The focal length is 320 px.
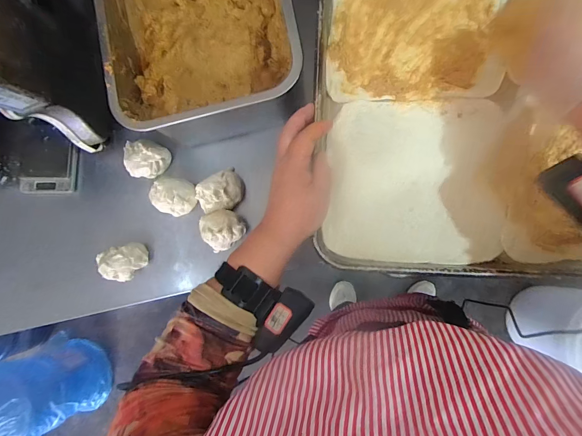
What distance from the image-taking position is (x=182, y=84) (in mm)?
479

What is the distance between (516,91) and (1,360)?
1611mm

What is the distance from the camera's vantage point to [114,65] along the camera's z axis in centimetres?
43.9

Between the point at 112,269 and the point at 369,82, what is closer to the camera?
the point at 369,82

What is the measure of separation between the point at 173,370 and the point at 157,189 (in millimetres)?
321

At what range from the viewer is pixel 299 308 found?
332 millimetres

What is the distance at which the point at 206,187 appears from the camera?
53.3 centimetres

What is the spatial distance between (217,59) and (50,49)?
23.8 centimetres

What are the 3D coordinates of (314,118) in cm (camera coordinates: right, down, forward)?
(2.6, -11.3, 36.6)

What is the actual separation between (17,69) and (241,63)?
0.291 metres

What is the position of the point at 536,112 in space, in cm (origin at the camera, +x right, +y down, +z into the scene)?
(26.6, -11.5, 34.9)

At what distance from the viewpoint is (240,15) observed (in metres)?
0.506

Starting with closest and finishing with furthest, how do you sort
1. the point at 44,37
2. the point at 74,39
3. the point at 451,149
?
1. the point at 451,149
2. the point at 44,37
3. the point at 74,39

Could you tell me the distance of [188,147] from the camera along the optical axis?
56.6cm

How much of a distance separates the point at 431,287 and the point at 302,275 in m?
0.500

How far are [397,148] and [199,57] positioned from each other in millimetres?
340

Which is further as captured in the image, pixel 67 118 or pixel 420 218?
pixel 67 118

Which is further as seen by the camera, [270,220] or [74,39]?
[74,39]

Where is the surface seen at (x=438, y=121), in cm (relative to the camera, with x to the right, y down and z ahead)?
(16.9, -11.1, 37.0)

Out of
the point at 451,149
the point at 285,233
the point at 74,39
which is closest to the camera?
the point at 285,233

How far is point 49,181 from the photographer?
575 millimetres

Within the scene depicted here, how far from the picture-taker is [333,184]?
37.9 centimetres

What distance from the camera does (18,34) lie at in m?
0.414
